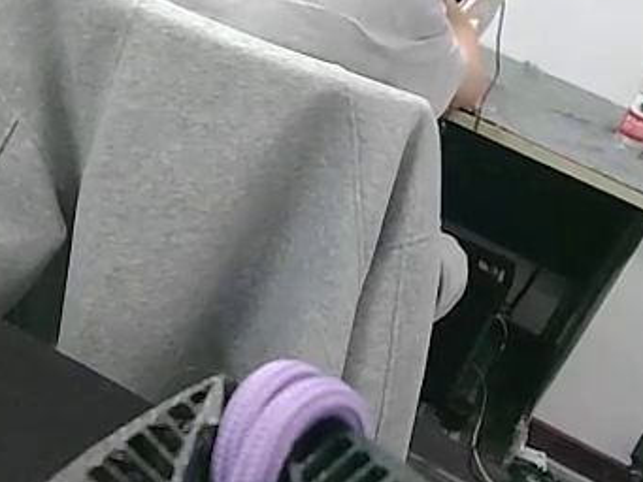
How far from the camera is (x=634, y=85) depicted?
2054 mm

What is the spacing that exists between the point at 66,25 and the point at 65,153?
4.90 inches

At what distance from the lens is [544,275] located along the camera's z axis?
2.046 metres

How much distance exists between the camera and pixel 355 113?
0.728 metres

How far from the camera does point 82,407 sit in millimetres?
613

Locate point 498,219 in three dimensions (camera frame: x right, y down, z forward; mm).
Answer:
(414, -51, 2012)

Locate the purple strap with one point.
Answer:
[266,411]

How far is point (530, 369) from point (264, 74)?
62.89 inches

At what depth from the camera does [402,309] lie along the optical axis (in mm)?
821

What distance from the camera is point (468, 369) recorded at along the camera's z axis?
2073mm

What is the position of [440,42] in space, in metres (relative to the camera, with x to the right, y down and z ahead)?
(0.129, -0.217, 0.939)

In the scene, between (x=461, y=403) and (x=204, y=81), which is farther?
(x=461, y=403)

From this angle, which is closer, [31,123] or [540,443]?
[31,123]

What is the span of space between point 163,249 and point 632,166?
49.71 inches

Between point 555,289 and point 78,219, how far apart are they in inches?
58.12

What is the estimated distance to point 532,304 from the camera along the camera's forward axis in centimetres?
208.2

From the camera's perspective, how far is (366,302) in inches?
31.71
